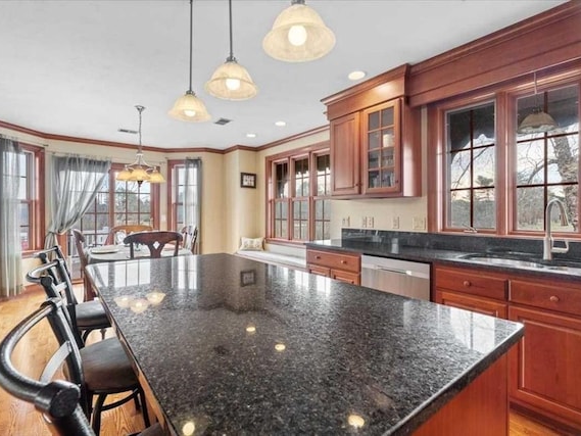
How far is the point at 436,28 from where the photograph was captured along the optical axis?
231 centimetres

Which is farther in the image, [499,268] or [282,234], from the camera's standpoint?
[282,234]

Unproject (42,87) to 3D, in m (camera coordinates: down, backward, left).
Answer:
(-1.30, -3.31, 2.47)

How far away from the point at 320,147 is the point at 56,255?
373 centimetres

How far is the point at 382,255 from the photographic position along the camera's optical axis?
2.77 meters

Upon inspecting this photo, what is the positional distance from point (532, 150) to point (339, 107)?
180 cm

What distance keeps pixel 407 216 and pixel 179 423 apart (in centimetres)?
308

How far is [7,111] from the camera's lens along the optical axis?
4.09m

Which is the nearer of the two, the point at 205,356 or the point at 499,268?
the point at 205,356

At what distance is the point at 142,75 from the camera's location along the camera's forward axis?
9.91 ft

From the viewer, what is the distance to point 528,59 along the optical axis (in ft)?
7.59

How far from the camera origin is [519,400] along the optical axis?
6.62 ft

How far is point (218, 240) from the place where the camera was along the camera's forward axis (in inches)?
256

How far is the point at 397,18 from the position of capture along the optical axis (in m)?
2.20

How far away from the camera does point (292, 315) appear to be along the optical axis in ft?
3.65

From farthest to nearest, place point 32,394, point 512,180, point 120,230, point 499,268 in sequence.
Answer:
1. point 120,230
2. point 512,180
3. point 499,268
4. point 32,394

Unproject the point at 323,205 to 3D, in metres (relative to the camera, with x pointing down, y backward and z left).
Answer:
(-0.18, -4.98, -0.49)

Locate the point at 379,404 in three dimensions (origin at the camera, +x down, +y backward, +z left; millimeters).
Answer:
(336, -601, -160)

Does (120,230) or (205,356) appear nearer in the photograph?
(205,356)

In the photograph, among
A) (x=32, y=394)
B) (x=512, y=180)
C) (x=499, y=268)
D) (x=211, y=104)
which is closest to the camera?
(x=32, y=394)

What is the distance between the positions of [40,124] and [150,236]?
3203 mm

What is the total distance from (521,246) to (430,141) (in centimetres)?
119

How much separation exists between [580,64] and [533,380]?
203 cm
